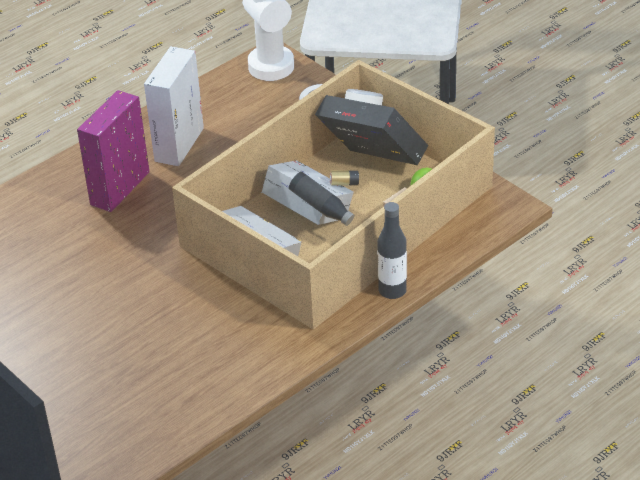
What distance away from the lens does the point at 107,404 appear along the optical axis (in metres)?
3.25

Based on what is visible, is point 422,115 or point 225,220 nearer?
point 225,220

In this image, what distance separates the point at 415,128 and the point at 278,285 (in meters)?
0.60

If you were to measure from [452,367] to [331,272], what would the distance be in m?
1.01

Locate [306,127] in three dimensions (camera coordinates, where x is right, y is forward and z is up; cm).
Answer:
(-3.1, 373.6, 25.7)

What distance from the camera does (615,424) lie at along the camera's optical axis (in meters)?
4.09

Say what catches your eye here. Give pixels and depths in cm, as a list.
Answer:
- bottle (320, 198): 349.0 cm

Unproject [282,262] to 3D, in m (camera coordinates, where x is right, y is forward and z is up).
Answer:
(-0.076, 3.328, -0.046)

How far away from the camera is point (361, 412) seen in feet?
13.63

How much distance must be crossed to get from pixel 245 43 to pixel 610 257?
1518mm

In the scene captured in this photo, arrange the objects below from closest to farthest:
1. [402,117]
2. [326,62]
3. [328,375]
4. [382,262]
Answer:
[382,262], [402,117], [328,375], [326,62]

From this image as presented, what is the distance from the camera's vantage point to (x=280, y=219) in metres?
3.64

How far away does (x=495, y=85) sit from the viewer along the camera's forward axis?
516.3 centimetres

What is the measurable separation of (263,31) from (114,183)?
1.915ft

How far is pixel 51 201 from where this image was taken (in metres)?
3.72

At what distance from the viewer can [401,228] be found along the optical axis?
3.48m

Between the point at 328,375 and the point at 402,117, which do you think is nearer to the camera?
the point at 402,117

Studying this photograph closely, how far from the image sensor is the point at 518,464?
4.01 meters
